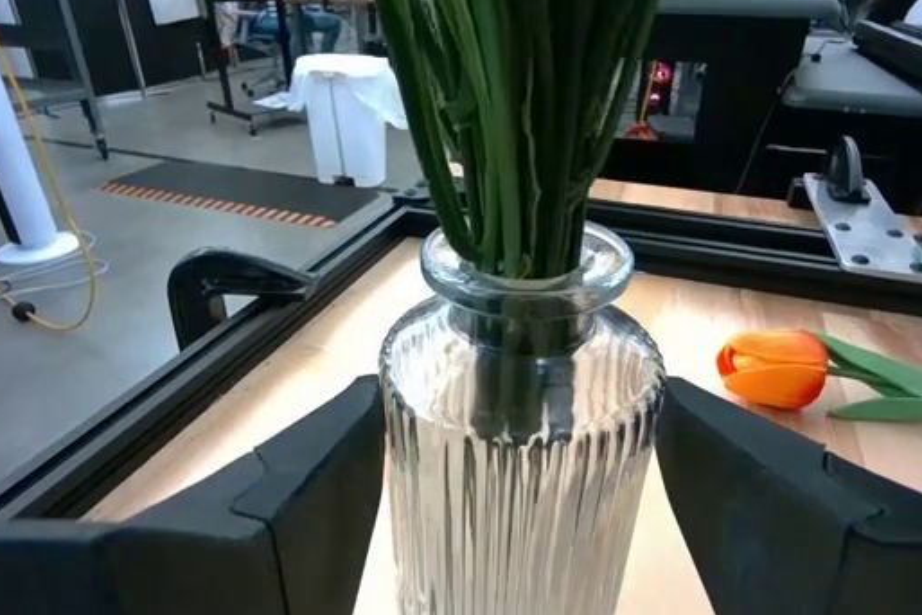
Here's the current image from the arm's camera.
The small vase near (522, 367) sits 1.9 centimetres from the gripper's fingertips.
The side of the gripper that the orange tulip near (770, 360) is on is the right.
The approach-axis offset between the TCP and the orange tulip near (770, 360) is 12.9 centimetres.
